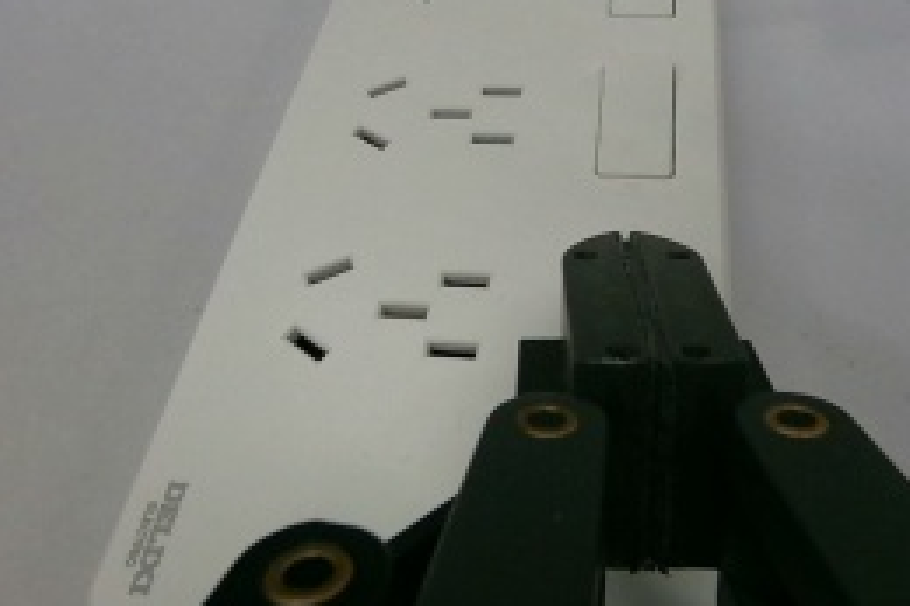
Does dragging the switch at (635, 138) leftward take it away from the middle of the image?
no

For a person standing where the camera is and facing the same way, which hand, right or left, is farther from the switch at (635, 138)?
left

